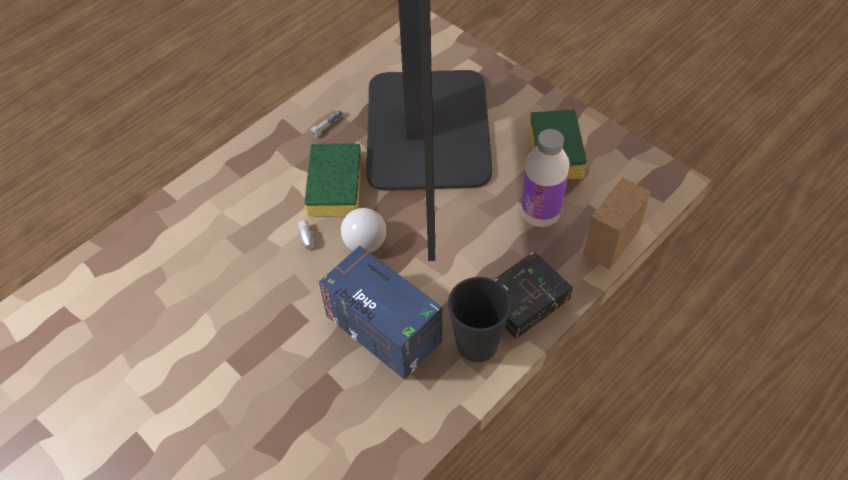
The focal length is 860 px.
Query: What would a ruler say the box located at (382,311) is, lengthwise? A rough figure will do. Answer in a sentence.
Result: In real life, the box located at (382,311) is about 15 cm long.
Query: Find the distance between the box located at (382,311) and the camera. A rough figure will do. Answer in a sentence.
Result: The box located at (382,311) lies at roughly 94 cm from the camera.
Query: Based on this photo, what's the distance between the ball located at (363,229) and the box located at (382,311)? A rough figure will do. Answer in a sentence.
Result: The real-world distance between the ball located at (363,229) and the box located at (382,311) is approximately 14 cm.
